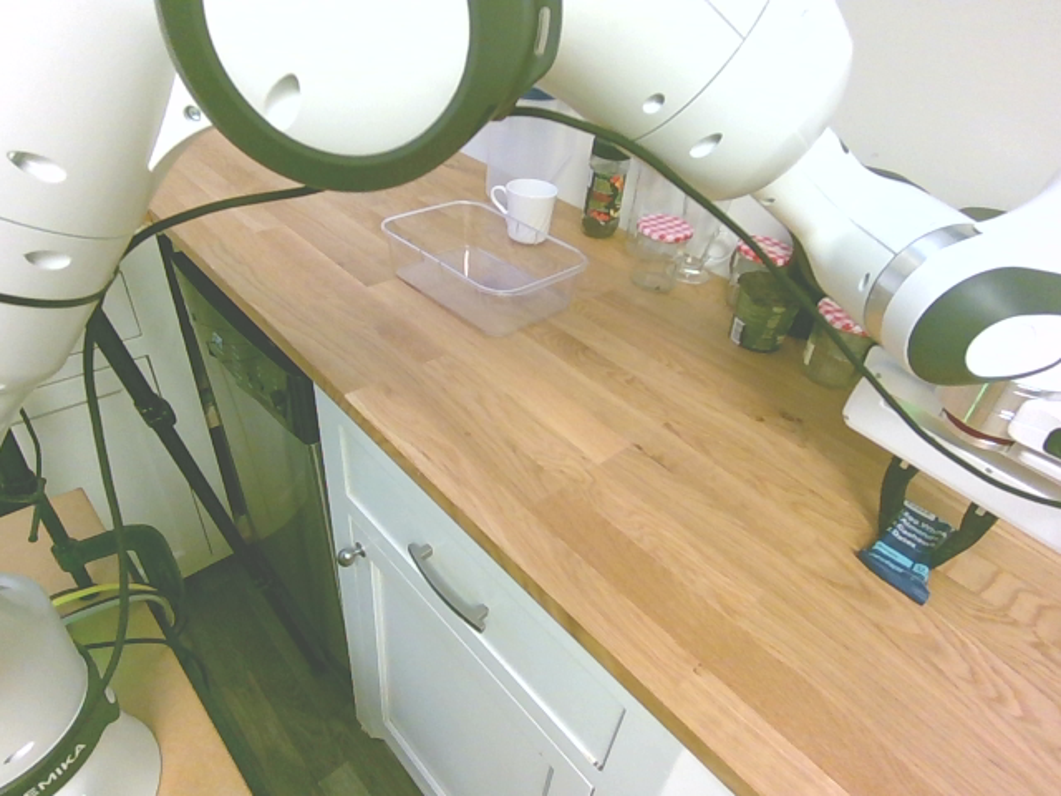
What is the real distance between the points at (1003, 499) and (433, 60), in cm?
52.9
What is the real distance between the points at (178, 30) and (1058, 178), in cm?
47.1
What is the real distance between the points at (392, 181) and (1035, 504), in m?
0.518
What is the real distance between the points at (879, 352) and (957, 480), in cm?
11.9
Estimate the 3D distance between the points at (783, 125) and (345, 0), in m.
0.188
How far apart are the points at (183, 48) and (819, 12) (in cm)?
22.7
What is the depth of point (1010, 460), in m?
0.481
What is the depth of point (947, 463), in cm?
52.0
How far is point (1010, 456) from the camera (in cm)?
48.0
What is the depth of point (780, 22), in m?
0.244
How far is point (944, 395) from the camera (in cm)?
48.7
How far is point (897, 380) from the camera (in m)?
0.532
